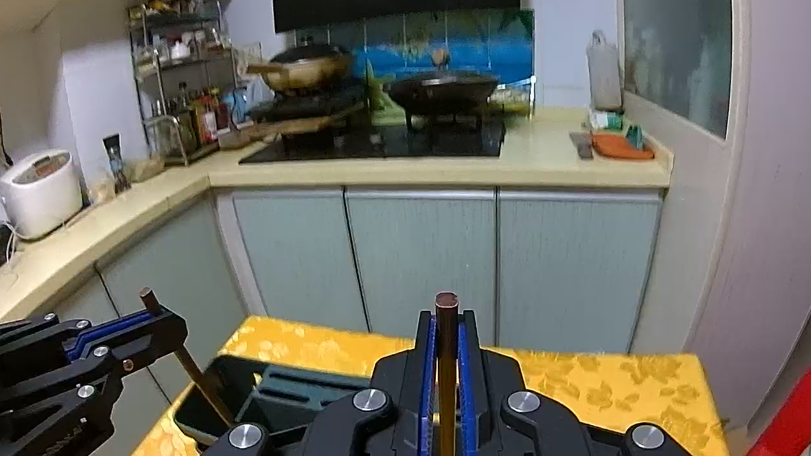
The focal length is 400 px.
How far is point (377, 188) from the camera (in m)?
0.921
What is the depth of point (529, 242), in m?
0.907
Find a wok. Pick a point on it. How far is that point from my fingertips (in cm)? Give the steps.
Where the fingertips would meet: pixel (449, 338), depth ≈ 12.9 cm
Wok: pixel (426, 94), depth ≈ 93.1 cm
Ahead = object depth - fingertip depth = 93.1 - 12.9 = 80.2 cm
Right of the fingertips ≈ -4.8 cm
Down from the fingertips ≈ -36.3 cm
Straight-line distance = √(ahead² + right² + down²) = √(80.2² + (-4.8)² + (-36.3)²) = 88.2 cm
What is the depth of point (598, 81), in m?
1.117
